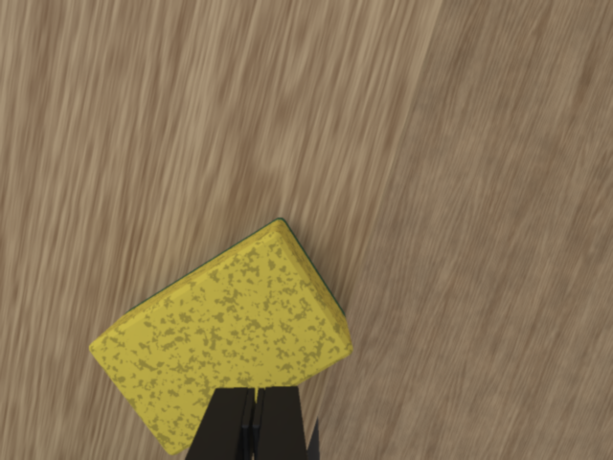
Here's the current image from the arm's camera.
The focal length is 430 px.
Query: Does the surface at (72, 215) appear deeper in the image than the sponge at (224, 333)?
Result: yes
Query: Checking: how far is the surface at (296, 363) from my camera right now (centimeters)? Round it. Say it as you would aloud.
Result: sixteen centimetres
Query: I'd like the distance from the camera to the surface at (351, 299). Measure in centimeters. Round it. Say it as you would aloud.
Result: twenty centimetres
Query: distance camera the surface at (330, 168)
Measure in centimeters. Round it. Say it as you would aloud.
Result: nineteen centimetres
Query: Camera-to-surface at (67, 262) range (centimeters)? Round it. Say it as you would aloud.
Result: nineteen centimetres
Query: Let me check the distance from the surface at (351, 299) to the sponge at (224, 333). Measure in centimeters. Round it. Say it as you would aloud.
Result: six centimetres
Query: How far away does the surface at (262, 182) sit from the point where this was shot (centimeters)? Round it. Say it as you would aloud.
Result: nineteen centimetres
